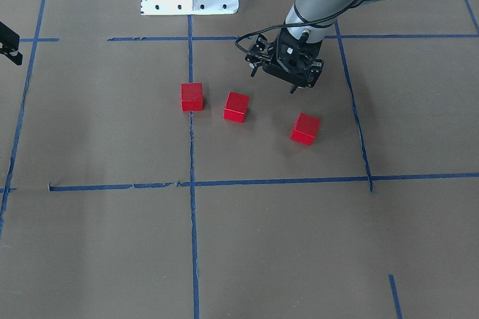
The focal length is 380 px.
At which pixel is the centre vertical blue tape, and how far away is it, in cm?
(195, 255), 77.6 cm
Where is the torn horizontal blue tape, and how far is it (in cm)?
(91, 187), 82.0 cm
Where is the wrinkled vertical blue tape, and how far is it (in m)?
(342, 56), 0.995 m
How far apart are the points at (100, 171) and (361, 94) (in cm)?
66.0
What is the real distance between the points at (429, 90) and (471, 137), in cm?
15.0
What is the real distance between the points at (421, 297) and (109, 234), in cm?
64.2
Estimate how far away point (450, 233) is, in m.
0.814
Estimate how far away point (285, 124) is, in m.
0.906
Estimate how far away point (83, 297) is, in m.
0.735
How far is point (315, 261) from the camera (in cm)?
77.9
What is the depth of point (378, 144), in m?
0.891
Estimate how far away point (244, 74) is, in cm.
95.9
